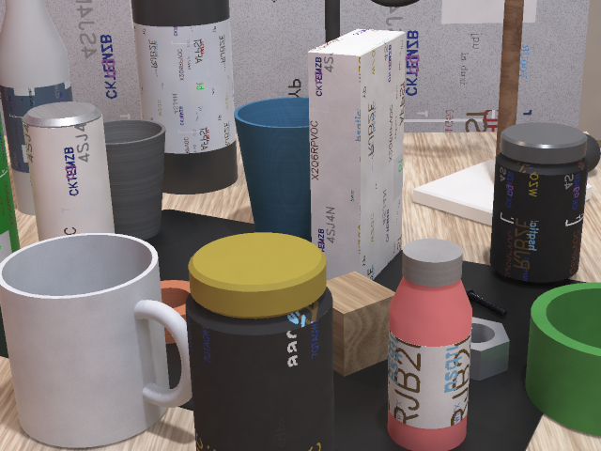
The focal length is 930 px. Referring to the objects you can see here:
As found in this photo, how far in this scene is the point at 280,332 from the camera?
37.3 cm

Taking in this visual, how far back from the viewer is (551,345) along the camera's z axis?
1.650 ft

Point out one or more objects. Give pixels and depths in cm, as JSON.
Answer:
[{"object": "jar", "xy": [261, 345], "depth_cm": 37.3}, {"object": "bolt", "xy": [485, 303], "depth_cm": 63.5}, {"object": "cube", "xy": [359, 322], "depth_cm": 55.5}, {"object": "bottle", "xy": [429, 349], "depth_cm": 46.6}]

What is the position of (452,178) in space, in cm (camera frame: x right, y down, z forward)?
(13.8, -4.3, 85.0)

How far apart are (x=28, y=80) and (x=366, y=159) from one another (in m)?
0.32

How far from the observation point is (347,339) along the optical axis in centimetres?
55.4

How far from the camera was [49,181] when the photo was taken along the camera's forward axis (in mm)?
625

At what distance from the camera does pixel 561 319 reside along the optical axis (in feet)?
1.83

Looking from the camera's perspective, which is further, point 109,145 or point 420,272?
point 109,145

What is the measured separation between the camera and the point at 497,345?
1.809 ft

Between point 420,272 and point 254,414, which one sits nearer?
point 254,414

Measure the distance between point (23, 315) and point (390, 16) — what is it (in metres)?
0.71

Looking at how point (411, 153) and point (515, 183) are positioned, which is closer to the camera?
point (515, 183)

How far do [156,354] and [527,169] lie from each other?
0.940 ft

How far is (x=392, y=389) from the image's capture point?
0.49 m

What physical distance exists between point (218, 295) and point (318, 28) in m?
0.76

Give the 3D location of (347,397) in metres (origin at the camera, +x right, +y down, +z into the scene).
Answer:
(0.027, 0.100, 0.540)

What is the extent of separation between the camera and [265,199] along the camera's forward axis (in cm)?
72.5
